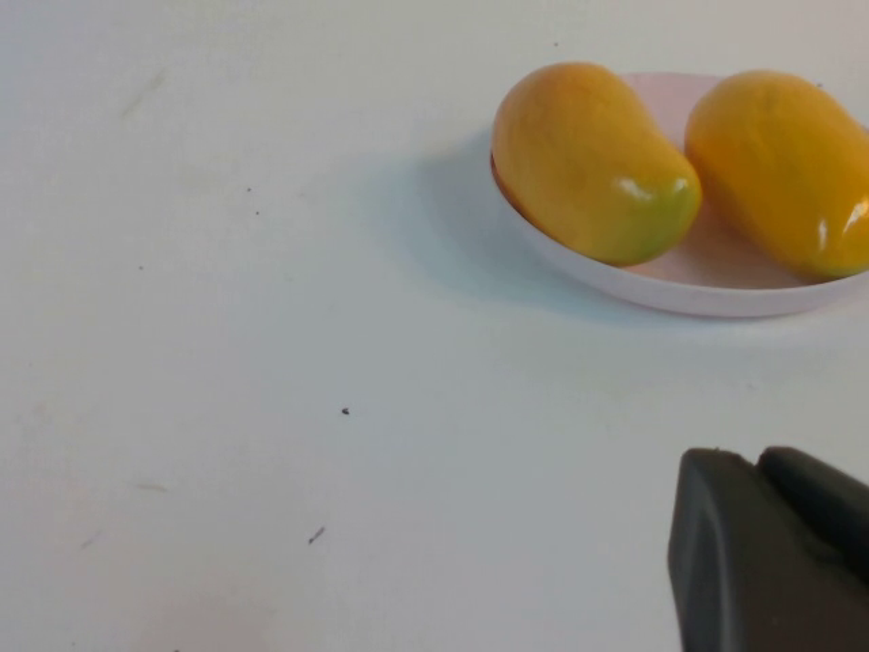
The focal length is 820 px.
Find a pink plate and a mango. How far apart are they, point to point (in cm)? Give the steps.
Pink plate: at (713, 275), depth ~ 33.2 cm
Mango: at (587, 166), depth ~ 29.9 cm
Offset across the image ~ 6.8 cm
Depth offset = 33.2 - 29.9 = 3.3 cm
Total distance = sqrt(offset across the image**2 + depth offset**2) = sqrt(6.8**2 + 3.3**2) = 7.6 cm
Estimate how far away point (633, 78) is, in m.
0.44
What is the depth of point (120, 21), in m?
0.53
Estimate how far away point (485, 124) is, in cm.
43.4
